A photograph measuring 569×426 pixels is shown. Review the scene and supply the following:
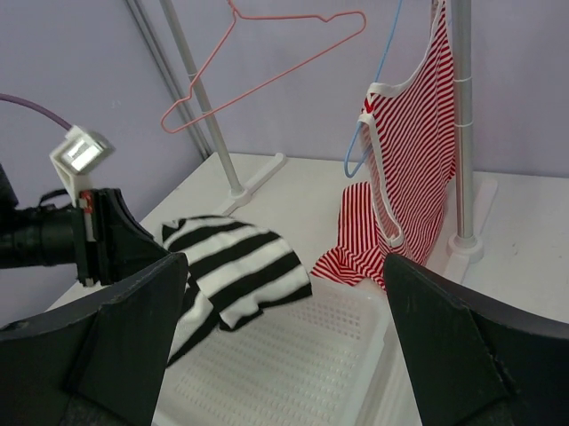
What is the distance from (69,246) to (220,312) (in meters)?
0.161

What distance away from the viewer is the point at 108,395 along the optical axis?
0.281ft

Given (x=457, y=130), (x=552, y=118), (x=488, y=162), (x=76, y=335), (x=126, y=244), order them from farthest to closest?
(x=488, y=162) > (x=552, y=118) > (x=457, y=130) > (x=126, y=244) > (x=76, y=335)

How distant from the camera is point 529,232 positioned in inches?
23.96

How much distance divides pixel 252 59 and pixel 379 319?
680mm

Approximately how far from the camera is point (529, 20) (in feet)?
1.793

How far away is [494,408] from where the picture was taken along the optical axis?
0.072 metres

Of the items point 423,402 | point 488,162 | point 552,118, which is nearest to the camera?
point 423,402

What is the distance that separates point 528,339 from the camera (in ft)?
0.201

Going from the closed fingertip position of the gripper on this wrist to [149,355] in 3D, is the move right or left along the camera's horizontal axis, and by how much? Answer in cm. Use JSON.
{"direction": "left", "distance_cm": 4.3}

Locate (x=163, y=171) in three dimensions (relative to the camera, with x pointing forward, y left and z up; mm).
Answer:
(1062, 382, 138)

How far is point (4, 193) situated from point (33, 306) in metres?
0.656

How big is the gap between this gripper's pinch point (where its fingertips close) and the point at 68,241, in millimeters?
281

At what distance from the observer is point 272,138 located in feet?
3.270

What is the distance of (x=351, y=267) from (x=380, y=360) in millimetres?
171

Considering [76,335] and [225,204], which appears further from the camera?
[225,204]

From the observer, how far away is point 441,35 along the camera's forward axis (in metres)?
0.488

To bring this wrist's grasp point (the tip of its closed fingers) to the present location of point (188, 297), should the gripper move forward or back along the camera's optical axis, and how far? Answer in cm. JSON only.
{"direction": "forward", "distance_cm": 19.6}

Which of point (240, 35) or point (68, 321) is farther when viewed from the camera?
point (240, 35)

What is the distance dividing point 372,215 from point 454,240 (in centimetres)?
17.8

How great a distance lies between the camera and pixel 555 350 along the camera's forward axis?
0.055m

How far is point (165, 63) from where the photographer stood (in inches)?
38.72

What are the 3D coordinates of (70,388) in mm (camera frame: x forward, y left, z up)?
(71, 45, -36)

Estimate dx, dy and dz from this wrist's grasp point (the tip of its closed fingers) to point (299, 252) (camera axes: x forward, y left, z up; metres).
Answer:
(0.569, -0.025, -0.054)

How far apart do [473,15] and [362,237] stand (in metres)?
0.428

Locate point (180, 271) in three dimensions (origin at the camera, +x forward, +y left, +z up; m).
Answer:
(0.143, 0.044, -0.022)

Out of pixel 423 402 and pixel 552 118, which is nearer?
pixel 423 402
